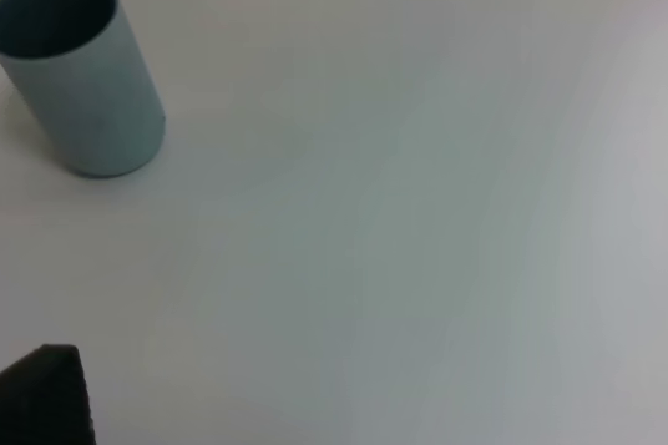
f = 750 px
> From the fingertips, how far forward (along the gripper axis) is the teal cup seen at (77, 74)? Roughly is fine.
Roughly 28cm.
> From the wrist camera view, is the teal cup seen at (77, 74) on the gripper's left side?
yes
